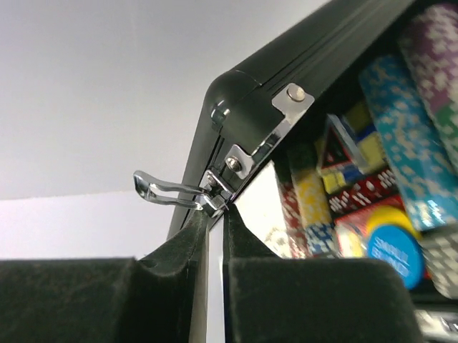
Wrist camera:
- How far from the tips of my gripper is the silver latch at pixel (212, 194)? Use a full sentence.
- Measured from the fingertips, the silver latch at pixel (212, 194) is 13 millimetres away.
